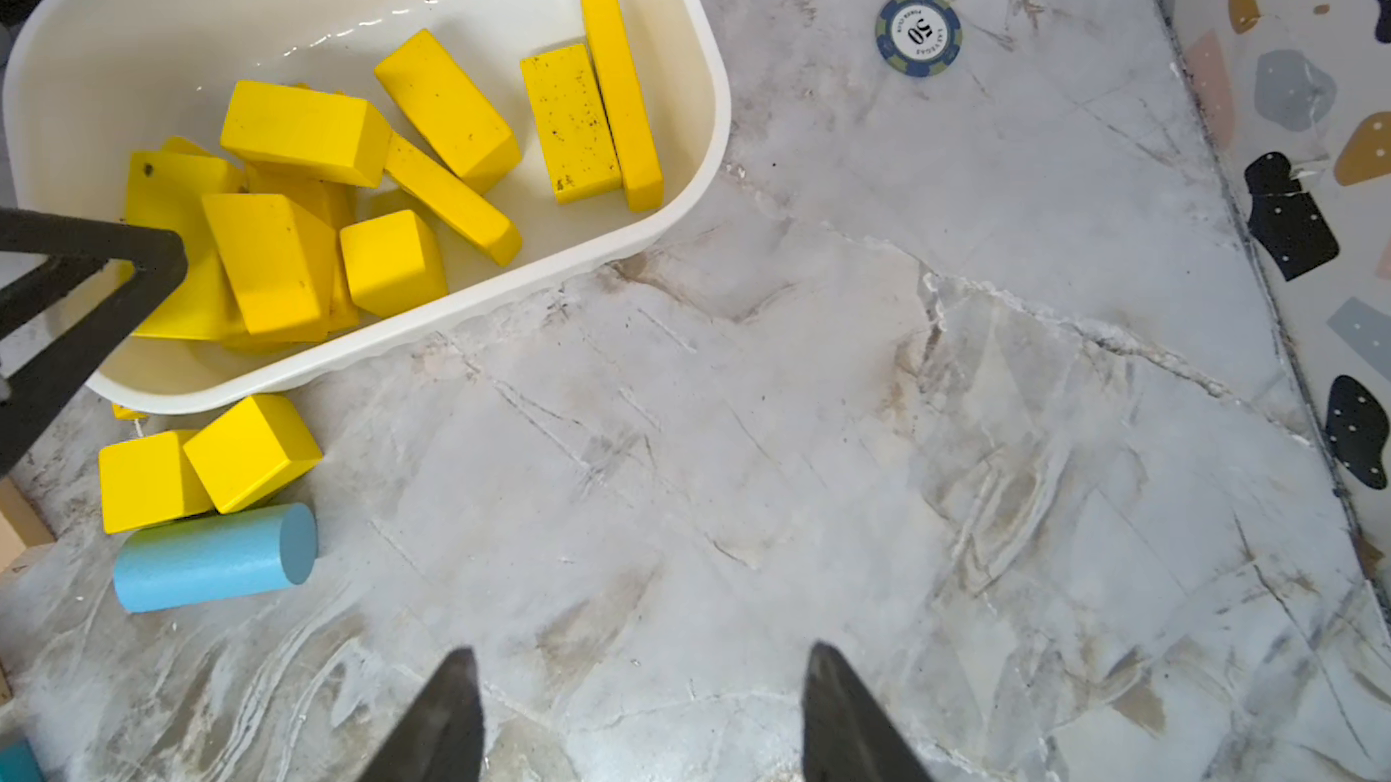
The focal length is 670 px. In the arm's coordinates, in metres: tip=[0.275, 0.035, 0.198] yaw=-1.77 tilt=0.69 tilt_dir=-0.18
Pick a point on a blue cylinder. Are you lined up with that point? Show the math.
Blue cylinder: at (211, 557)
Going straight down, the gripper lands at: (654, 542)
Error right in the image ≈ -0.161 m
Error up in the image ≈ -0.004 m
Image right, in the arm's axes = (cos(yaw), sin(yaw)) = (cos(-1.77), sin(-1.77)) = (-0.198, -0.980)
Image up, in the arm's axes = (-sin(yaw), cos(yaw)) = (0.980, -0.198)
Move = error right × image right + error up × image up = -0.161 × (-0.198, -0.980) + (-0.004) × (0.980, -0.198) = (0.028, 0.159) m
New position = tip + move = (0.275, 0.035) + (0.028, 0.159) = (0.303, 0.194) m
Distance to move = √(0.028² + 0.159²) = 0.161 m
Lined up (within 0.02 m)? 0.161 ≥ 0.02, so no
